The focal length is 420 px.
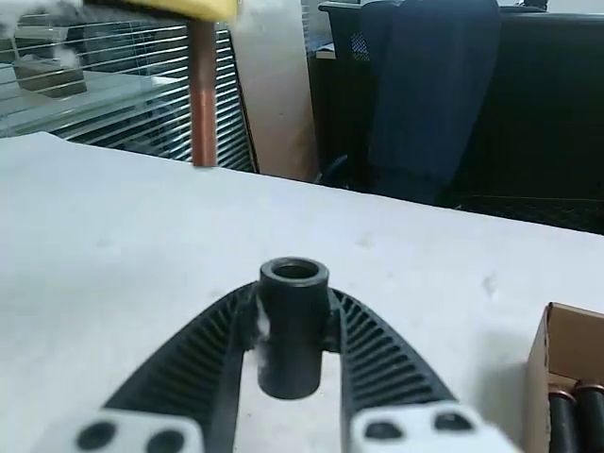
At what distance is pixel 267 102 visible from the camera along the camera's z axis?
4.123 ft

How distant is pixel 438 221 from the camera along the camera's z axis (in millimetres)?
443

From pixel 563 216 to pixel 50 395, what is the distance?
689 millimetres

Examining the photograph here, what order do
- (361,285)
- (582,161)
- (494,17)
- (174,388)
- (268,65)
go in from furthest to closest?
1. (268,65)
2. (582,161)
3. (494,17)
4. (361,285)
5. (174,388)

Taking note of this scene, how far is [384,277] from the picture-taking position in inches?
14.21

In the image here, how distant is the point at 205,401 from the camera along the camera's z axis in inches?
3.30

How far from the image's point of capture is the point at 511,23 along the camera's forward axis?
0.43 meters

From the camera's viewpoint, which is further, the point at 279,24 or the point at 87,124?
the point at 279,24

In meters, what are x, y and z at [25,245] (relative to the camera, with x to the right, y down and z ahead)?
(-0.275, 0.018, 0.412)

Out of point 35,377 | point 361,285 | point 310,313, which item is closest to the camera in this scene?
point 310,313

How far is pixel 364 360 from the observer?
99 millimetres

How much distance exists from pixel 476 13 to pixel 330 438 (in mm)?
416

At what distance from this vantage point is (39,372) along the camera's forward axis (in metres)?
0.28

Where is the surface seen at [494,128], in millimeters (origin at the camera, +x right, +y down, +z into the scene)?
(236, -127, 552)

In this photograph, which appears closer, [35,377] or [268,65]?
[35,377]

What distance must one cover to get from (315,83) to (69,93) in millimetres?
879

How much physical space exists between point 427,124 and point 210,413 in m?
0.45

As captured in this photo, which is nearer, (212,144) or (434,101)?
(212,144)

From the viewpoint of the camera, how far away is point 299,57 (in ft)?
4.59

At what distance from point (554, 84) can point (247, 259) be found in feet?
1.32

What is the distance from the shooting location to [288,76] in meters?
1.35

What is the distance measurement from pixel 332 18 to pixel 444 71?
0.20 metres

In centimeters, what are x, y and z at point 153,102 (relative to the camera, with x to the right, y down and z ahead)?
(-37.5, -29.6, 101.6)
